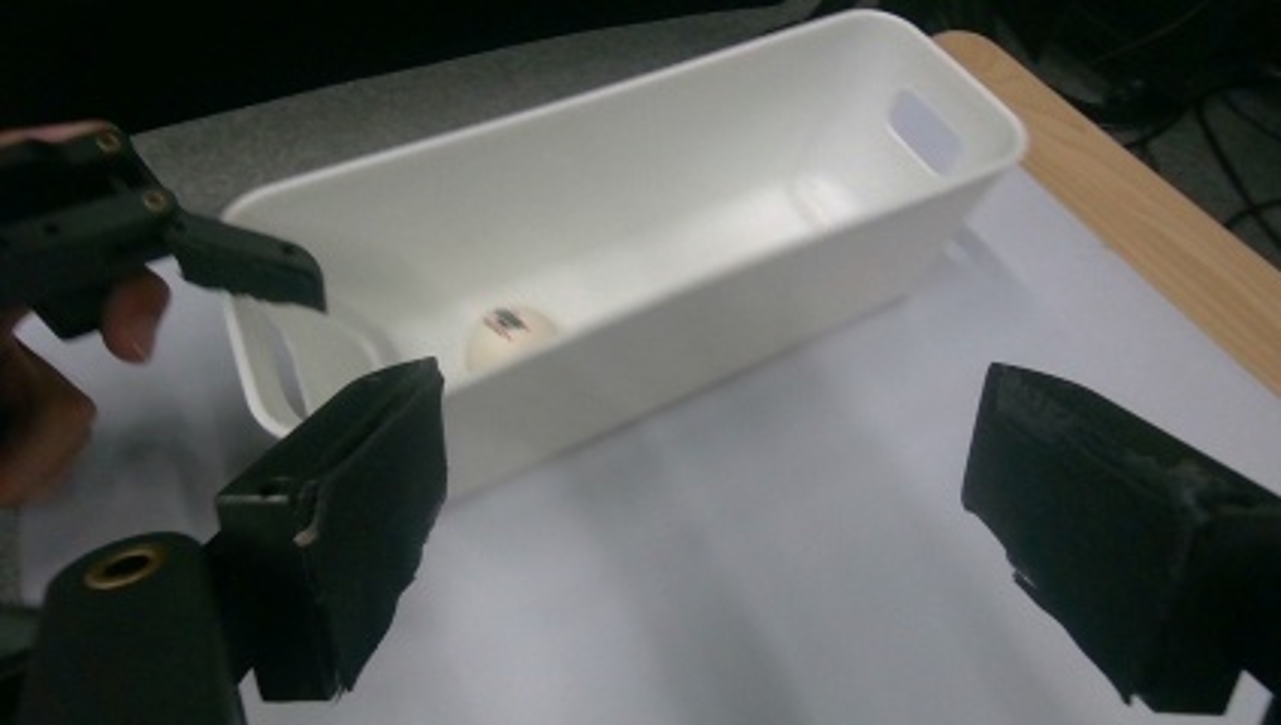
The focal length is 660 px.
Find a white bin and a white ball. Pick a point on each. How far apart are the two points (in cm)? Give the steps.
White bin: at (714, 203), depth ≈ 33.3 cm
White ball: at (515, 327), depth ≈ 27.5 cm
Offset across the image ≈ 11.1 cm
Depth offset = 33.3 − 27.5 = 5.8 cm
Total distance = √(offset across the image² + depth offset²) = √(11.1² + 5.8²) = 12.5 cm
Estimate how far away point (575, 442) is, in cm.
26.5
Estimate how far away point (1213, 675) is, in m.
0.064
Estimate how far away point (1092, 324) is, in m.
0.316
